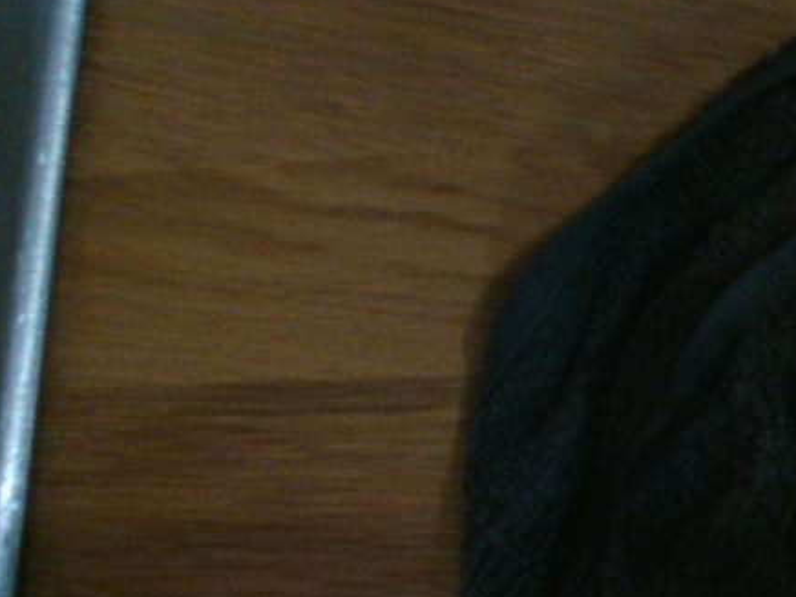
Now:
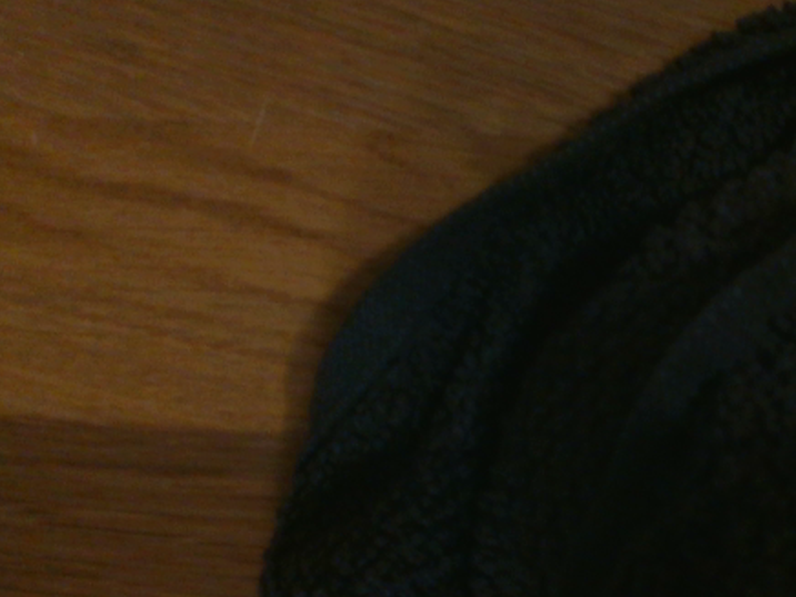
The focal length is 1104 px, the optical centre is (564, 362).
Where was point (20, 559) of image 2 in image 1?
[297, 481]
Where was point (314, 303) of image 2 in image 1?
[485, 279]
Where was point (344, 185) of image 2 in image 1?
[499, 190]
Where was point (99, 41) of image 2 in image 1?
[312, 104]
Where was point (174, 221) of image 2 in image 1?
[379, 230]
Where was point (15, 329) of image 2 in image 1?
[275, 319]
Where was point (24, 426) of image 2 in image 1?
[289, 387]
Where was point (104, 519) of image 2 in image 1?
[353, 448]
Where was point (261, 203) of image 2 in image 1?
[441, 210]
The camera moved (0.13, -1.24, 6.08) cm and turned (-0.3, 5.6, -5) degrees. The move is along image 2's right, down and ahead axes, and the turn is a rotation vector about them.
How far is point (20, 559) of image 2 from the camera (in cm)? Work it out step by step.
Match in image 1: (297, 481)
Lens distortion: small
With the camera's turn undone = (297, 481) rotated by (0.3, -5.6, 5) degrees = (170, 449)
Parallax in x = 170 - 20 = 150 px
Pixels from centre = 170 - 564 = -394 px
Depth = (focal length · move right - pixels from centre · move ahead) / parallax = (1104 · 0.13 - (-394) · 6.08) / 150 = (143.52 - (-2395.52)) / 150 = 2539.04 / 150 = 16.9 cm
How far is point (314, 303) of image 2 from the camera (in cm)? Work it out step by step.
Match in image 1: (485, 279)
Lens distortion: small
With the camera's turn undone = (485, 279) rotated by (0.3, -5.6, 5) degrees = (383, 261)
Parallax in x = 383 - 314 = 69 px
Pixels from centre = 383 - 564 = -181 px
Depth = (focal length · move right - pixels from centre · move ahead) / parallax = (1104 · 0.13 - (-181) · 6.08) / 69 = (143.52 - (-1100.48)) / 69 = 1244 / 69 = 18.0 cm
